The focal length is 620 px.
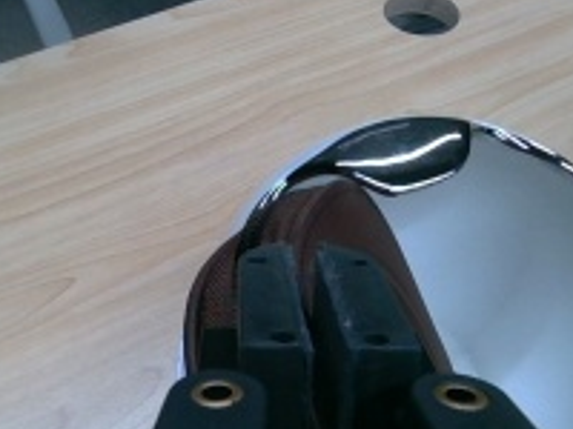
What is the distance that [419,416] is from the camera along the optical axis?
6.8cm

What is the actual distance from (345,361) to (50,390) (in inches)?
8.34

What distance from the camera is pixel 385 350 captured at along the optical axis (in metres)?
0.077

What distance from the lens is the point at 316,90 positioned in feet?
1.235

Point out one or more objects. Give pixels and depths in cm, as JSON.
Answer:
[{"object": "shiny bowl", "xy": [508, 290], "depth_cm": 24.0}]

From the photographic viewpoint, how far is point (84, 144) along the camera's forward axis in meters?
0.341

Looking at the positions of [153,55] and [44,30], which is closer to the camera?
[153,55]

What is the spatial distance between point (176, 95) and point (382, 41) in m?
0.137

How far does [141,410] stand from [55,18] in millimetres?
1454

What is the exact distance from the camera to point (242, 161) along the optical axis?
0.338m

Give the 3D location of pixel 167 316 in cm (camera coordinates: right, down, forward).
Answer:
(-5.5, 4.7, 27.8)

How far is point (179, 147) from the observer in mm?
343

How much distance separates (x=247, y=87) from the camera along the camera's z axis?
375mm

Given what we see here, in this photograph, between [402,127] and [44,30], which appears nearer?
[402,127]

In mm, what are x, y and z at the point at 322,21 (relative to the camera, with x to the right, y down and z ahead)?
(22, -126, 418)

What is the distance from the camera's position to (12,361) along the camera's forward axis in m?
0.259

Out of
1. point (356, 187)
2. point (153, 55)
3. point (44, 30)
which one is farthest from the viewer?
point (44, 30)

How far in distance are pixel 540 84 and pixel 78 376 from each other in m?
0.310
